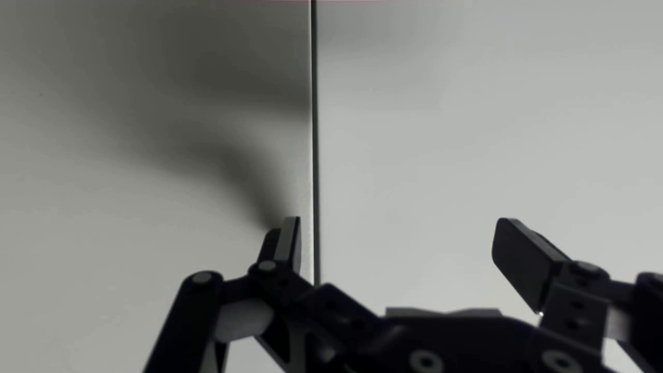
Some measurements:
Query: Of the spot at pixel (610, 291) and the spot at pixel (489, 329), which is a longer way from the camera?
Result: I think the spot at pixel (610, 291).
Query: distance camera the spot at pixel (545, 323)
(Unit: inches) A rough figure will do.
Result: It's about 3 inches away.
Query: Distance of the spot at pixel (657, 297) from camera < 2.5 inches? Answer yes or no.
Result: No
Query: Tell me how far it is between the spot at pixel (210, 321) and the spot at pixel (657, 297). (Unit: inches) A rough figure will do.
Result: My estimate is 5 inches.
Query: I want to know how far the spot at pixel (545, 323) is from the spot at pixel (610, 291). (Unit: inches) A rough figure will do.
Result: Close to 2 inches.
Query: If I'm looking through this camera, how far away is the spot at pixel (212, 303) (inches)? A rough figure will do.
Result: It's roughly 4 inches from the lens.
